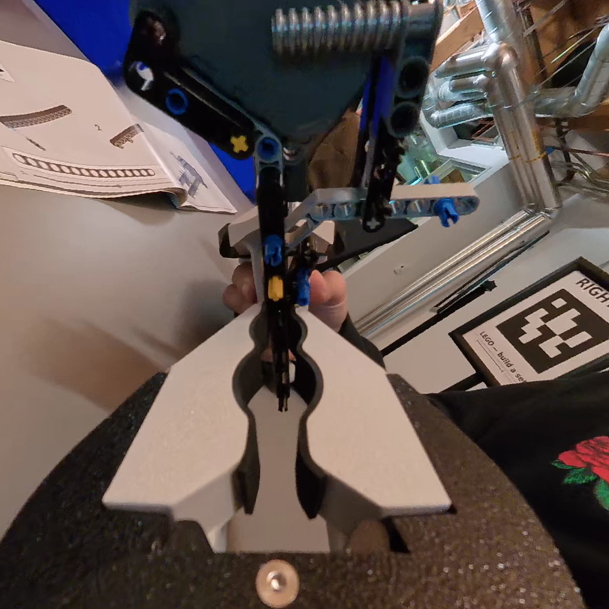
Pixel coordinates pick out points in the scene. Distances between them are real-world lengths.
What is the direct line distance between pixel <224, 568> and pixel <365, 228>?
approx. 98 mm

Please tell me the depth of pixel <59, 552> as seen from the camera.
approx. 50 mm

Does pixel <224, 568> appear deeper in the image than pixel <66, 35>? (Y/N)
N

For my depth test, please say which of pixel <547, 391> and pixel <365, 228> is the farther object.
pixel <547, 391>

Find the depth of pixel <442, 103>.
approx. 4520 mm

